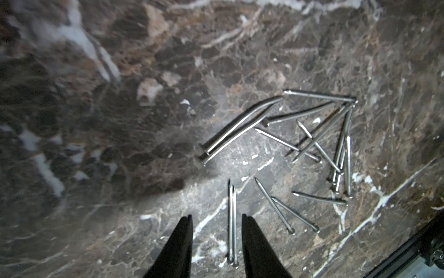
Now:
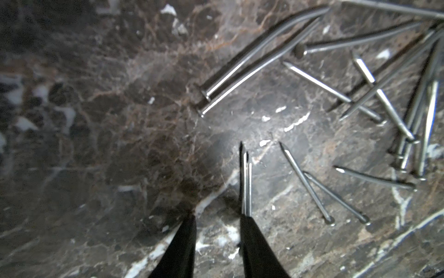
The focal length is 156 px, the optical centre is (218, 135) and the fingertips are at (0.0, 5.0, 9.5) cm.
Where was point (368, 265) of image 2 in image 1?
[323, 264]
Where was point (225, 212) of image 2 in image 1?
[217, 230]
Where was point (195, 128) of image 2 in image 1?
[198, 172]
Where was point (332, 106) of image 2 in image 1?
[288, 153]
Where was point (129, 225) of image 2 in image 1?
[145, 245]
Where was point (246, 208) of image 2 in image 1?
[232, 225]
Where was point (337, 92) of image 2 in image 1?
[289, 145]
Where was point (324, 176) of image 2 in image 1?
[286, 199]
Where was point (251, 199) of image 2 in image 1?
[235, 218]
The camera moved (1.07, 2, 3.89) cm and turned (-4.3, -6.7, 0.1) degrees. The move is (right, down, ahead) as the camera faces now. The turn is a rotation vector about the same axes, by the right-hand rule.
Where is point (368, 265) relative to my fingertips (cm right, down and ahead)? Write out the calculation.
Match in image 1: (323, 264)
Lens distortion: small
With the camera's turn undone = (323, 264) rotated by (4.3, 6.7, -0.1) degrees = (345, 255)
Disparity in x = 345 − 368 = -23 px
Pixels from centre = 345 − 218 = 127 px
Depth = (focal length × move right − pixels from centre × move ahead) ÷ disparity = (156 × 1.07 − 127 × 3.89) ÷ (-23) = (166.92 − 494.03) ÷ (-23) = -327.11 ÷ (-23) = 14.2 cm
Right of the camera ≈ 13.7 cm
Down from the camera ≈ 11.1 cm
From the fingertips = (right, down, depth) − fingertips = (13.7, 11.1, 14.2) − (0.0, 5.0, 9.5) = (13.7, 6.1, 4.7) cm
Between the fingers? no
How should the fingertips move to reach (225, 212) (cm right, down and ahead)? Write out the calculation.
Match in image 1: (217, 230)
Lens distortion: small
With the camera's turn undone = (217, 230) rotated by (4.3, 6.7, -0.1) degrees = (235, 215)
Disparity in x = 235 − 225 = 10 px
Pixels from centre = 235 − 218 = 17 px
Depth = (focal length × move right − pixels from centre × move ahead) ÷ disparity = (156 × 1.07 − 17 × 3.89) ÷ 10 = (166.92 − 66.13) ÷ 10 = 100.79 ÷ 10 = 10.1 cm
Right of the camera ≈ 0.5 cm
Down from the camera ≈ 4.7 cm
From the fingertips = (right, down, depth) − fingertips = (0.5, 4.7, 10.1) − (0.0, 5.0, 9.5) = (0.5, -0.3, 0.6) cm
Between the fingers? maybe
